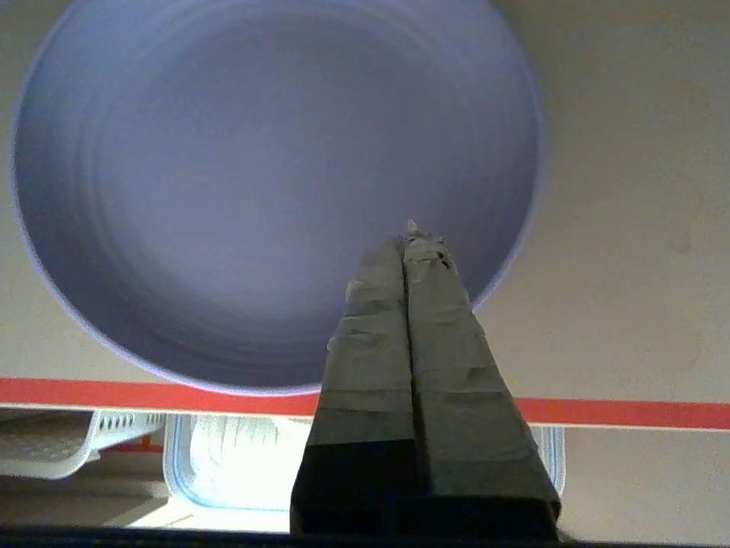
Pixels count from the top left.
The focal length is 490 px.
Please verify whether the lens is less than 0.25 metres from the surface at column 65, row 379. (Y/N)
Y
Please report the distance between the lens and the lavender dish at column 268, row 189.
20.9 centimetres
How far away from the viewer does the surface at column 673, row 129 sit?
22.3 centimetres
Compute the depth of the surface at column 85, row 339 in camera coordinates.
19.1 centimetres
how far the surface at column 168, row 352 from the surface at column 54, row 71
12.5 centimetres
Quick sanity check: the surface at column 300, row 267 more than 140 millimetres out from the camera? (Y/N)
Y
